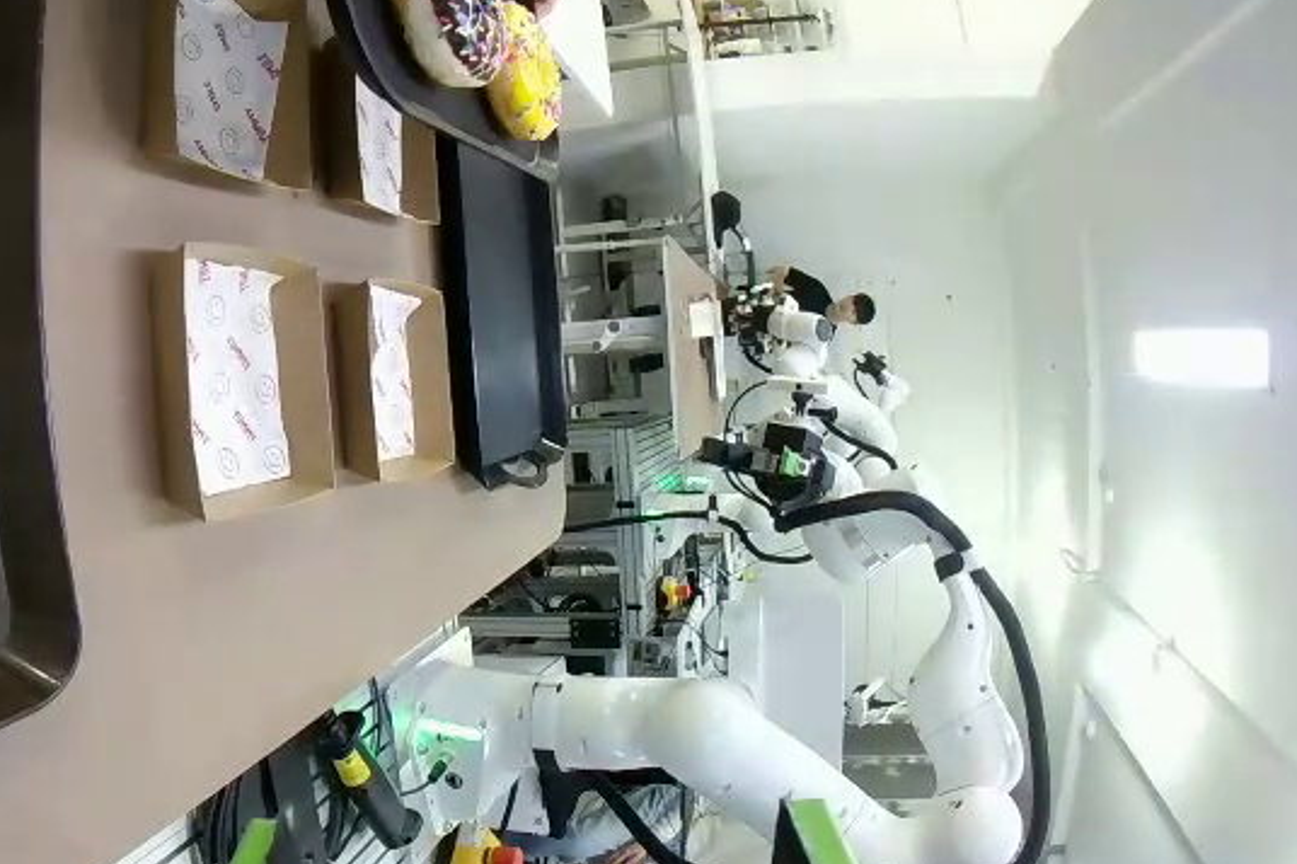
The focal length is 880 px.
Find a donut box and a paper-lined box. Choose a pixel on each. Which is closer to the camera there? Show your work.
Donut box: at (245, 407), depth ≈ 49.8 cm
Paper-lined box: at (373, 383), depth ≈ 58.5 cm
Depths: 49.8 < 58.5
Closer to the camera: donut box
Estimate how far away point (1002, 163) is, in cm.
373.0
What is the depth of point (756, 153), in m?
4.099
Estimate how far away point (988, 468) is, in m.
4.260
